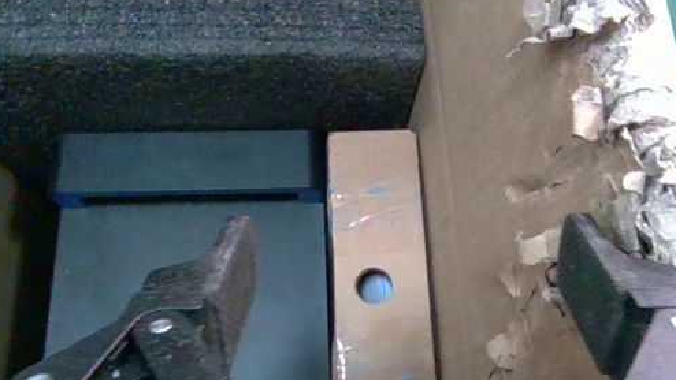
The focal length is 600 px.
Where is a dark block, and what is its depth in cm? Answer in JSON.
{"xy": [173, 60], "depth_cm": 31.5}
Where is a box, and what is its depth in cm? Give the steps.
Pixel: (386, 361)
Edges: (332, 300), (430, 296)
Span in the image = √((430 − 332)² + (300 − 296)²) = 98 px
Physical span ≈ 5.3 cm
Depth = focal length × physical span / span in the image = 600 × 5.3 / 98 = 32.4 cm
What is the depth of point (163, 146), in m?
0.377
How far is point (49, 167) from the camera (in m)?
0.421
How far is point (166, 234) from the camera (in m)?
0.383
